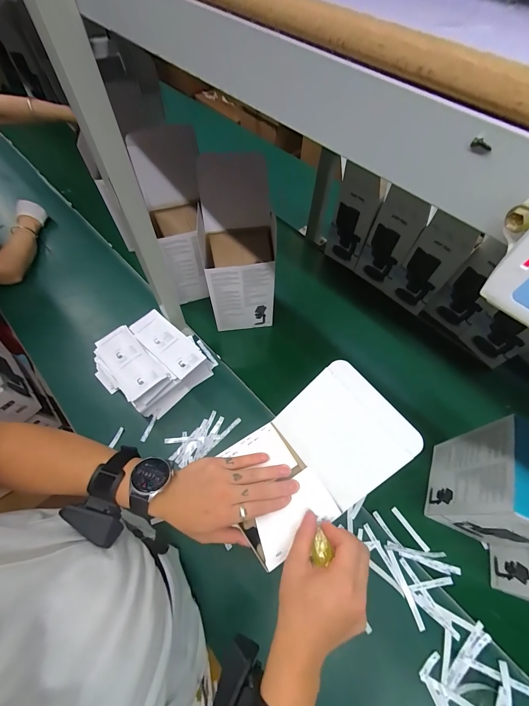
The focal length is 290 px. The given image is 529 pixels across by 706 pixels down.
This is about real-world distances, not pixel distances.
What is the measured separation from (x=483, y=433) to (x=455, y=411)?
19.3 centimetres

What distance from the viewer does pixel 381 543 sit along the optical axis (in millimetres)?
541

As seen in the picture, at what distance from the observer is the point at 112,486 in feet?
1.124

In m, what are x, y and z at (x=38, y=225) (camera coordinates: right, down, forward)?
(-0.740, -0.417, 0.943)

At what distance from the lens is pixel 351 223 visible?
2.479ft

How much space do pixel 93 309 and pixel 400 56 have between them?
0.999 metres

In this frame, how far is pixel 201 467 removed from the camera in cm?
36.9

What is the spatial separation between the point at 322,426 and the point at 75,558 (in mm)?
311

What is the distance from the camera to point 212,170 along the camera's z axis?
0.559 m

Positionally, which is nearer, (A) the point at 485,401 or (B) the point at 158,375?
(B) the point at 158,375

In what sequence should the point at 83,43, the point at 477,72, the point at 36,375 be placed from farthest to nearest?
the point at 36,375, the point at 83,43, the point at 477,72

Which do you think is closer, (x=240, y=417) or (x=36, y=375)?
(x=240, y=417)

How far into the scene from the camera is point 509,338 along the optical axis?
2.181 ft

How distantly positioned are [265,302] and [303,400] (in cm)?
35.8

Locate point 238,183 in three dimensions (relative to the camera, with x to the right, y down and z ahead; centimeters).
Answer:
(-5.2, -34.3, 58.2)

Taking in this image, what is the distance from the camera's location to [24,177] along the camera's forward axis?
110.7 centimetres

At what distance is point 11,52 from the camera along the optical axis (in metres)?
1.304

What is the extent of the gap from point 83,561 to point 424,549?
57.0 centimetres

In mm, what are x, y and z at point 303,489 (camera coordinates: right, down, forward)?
(51, 178, 376)

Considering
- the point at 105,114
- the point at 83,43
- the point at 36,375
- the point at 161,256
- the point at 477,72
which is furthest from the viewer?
the point at 36,375

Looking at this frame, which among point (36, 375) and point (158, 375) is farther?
point (36, 375)

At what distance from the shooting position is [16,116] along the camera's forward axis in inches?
33.64

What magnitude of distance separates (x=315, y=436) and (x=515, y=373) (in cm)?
65.0
